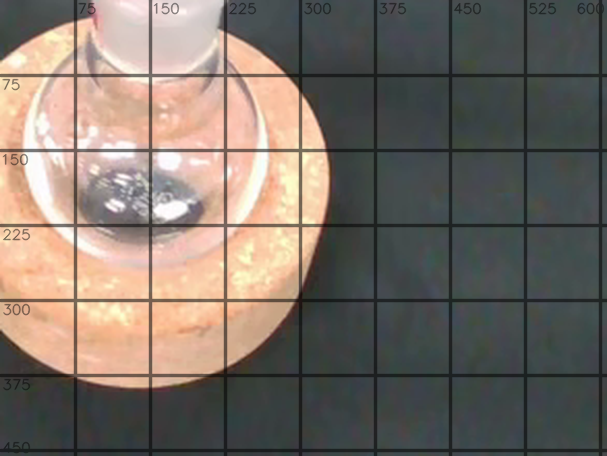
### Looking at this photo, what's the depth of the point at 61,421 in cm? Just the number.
26.4

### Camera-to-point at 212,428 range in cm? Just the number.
26.9

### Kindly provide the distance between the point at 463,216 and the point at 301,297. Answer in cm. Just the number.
4.6

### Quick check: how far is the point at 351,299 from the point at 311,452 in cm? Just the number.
3.8

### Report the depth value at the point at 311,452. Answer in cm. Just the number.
27.0

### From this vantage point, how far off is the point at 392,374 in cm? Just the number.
28.2

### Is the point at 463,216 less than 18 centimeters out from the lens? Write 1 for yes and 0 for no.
0

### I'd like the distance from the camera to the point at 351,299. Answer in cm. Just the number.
28.9

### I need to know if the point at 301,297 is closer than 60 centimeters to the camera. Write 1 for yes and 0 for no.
1

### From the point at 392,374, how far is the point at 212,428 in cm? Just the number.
4.2

